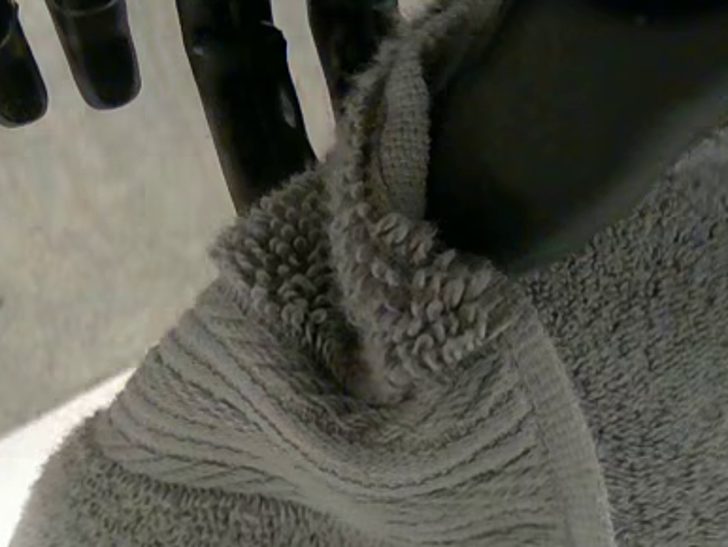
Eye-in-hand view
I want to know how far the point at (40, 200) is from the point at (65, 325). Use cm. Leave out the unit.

11

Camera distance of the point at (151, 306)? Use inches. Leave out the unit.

25

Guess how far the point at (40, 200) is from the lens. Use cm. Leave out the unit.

60

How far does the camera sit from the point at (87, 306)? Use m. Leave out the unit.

0.62

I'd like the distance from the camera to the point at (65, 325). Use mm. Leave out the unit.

613

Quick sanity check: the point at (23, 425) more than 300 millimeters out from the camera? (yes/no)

yes

